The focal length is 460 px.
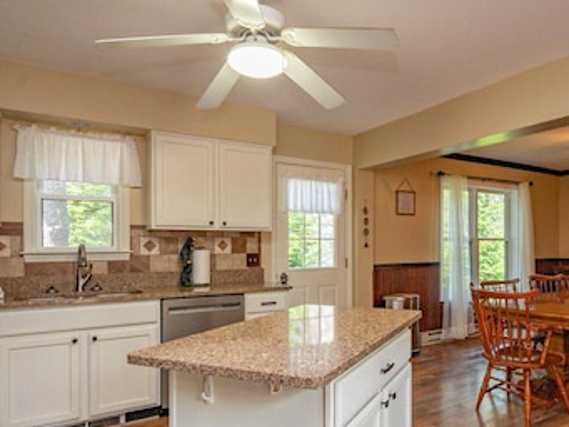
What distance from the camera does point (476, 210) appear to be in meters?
5.88

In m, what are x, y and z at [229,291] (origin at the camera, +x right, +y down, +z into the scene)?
(-0.40, 0.60, 3.54)

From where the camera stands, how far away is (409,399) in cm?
213

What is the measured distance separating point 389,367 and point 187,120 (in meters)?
2.70

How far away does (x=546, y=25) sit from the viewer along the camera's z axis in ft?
7.86

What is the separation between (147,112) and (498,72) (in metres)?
2.55

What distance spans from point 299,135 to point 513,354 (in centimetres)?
280

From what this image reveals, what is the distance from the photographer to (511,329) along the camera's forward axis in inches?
117

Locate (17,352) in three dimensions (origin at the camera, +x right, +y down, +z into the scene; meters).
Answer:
(-1.56, 0.84, 2.93)

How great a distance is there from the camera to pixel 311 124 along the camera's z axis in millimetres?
4532

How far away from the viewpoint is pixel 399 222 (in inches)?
205

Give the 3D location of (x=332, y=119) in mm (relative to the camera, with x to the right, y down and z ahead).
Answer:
(474, -862, 4351)

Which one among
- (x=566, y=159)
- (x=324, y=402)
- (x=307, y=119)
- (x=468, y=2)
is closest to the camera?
(x=324, y=402)

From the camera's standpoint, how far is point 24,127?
355cm

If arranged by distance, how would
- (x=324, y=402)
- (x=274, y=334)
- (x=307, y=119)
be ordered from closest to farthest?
(x=324, y=402)
(x=274, y=334)
(x=307, y=119)

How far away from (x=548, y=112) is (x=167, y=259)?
10.1ft

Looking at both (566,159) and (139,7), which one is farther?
(566,159)

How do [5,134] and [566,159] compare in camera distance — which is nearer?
[5,134]

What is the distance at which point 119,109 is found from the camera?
12.0ft

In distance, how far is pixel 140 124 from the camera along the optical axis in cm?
371

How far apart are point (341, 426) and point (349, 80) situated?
2.57 meters

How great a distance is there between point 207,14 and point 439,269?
4.03 m

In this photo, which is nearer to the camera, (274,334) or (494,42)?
(274,334)
